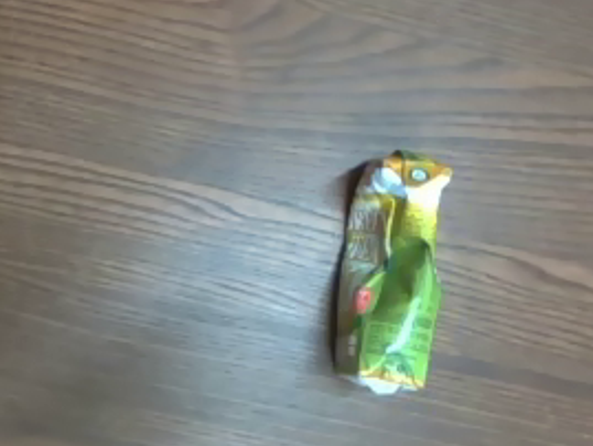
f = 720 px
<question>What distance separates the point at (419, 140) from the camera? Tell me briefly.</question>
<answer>Estimated at 459 mm.</answer>
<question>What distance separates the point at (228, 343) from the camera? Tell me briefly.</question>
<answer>Estimated at 421 mm.</answer>
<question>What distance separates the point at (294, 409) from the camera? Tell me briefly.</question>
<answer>Estimated at 424 mm.</answer>
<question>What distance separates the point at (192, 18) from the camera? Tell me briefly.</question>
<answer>Estimated at 438 mm.</answer>
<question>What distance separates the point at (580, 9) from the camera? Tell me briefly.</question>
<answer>Estimated at 491 mm.</answer>
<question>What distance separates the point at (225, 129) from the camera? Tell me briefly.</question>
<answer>Estimated at 435 mm.</answer>
